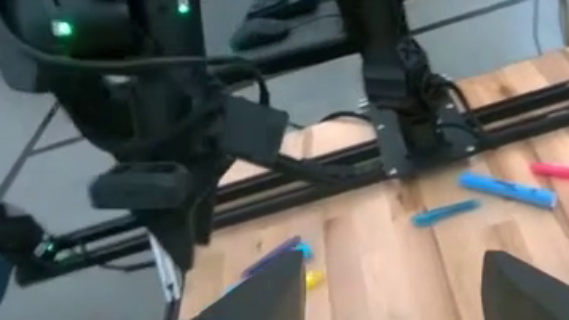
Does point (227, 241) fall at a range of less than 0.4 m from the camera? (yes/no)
no

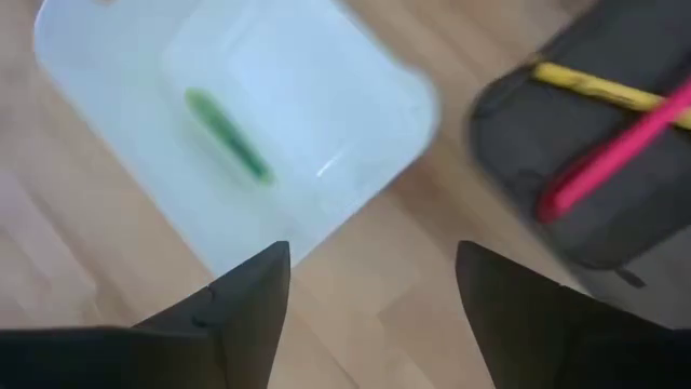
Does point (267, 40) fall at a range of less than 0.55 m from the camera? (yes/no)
yes

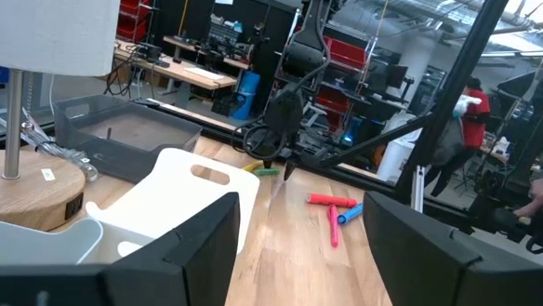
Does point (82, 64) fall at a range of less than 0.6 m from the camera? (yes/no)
yes

